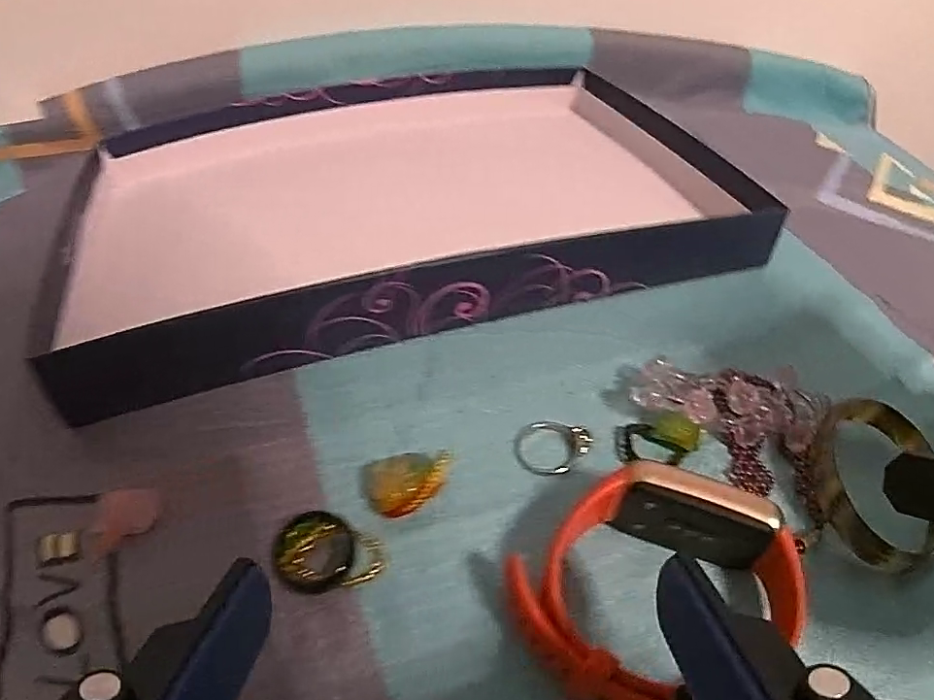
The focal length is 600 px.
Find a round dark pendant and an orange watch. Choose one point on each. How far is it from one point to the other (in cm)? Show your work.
Round dark pendant: pixel (317, 552), depth: about 14.4 cm
Orange watch: pixel (584, 606), depth: about 14.1 cm
Offset in the image plane: about 6.8 cm
Depth offset = 14.4 - 14.1 = 0.3 cm
Straight-line distance = sqrt(offset in the image plane^2 + depth offset^2) = sqrt(6.8^2 + 0.3^2) = 6.8 cm
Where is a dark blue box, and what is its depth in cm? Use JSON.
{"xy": [419, 324], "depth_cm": 19.7}
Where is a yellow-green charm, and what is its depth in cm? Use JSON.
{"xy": [405, 484], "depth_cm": 15.3}
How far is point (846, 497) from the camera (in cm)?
14.9
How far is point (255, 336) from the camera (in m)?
0.175
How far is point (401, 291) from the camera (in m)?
0.184
